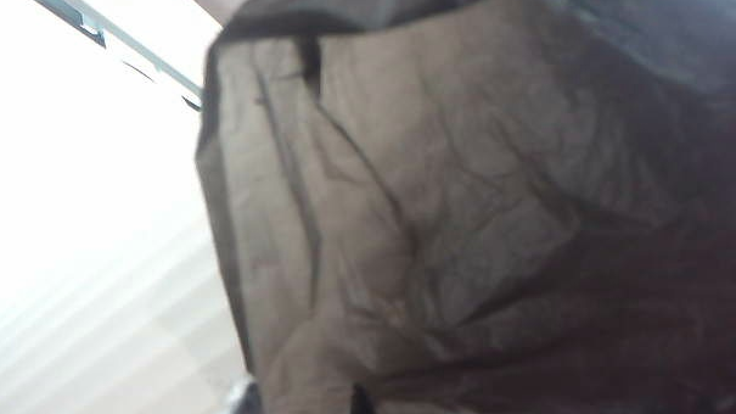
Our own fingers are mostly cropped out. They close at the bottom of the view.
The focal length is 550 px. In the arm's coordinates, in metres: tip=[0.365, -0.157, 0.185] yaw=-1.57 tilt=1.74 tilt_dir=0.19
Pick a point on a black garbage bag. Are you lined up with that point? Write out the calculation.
Black garbage bag: at (466, 160)
Where the gripper would land, going straight down: (302, 404)
Error right in the picture ≈ -0.012 m, after correcting for the viewing angle (in raw pixels, the point is right of the landing spot)
Error up in the picture ≈ 0.016 m
Picture right, in the arm's axes = (cos(yaw), sin(yaw)) = (cos(-1.57), sin(-1.57)) = (0.001, -1.000)
Picture up, in the arm's axes = (-sin(yaw), cos(yaw)) = (1.000, 0.001)
Move = error right × picture right + error up × picture up = -0.012 × (0.001, -1.000) + 0.016 × (1.000, 0.001) = (0.016, 0.012) m
Target = tip + move = (0.365, -0.157) + (0.016, 0.012) = (0.381, -0.145) m
Distance to move = √(0.016² + 0.012²) = 0.02000 m
Lined up (within 0.02 m)? 0.02000 ≥ 0.02, so no
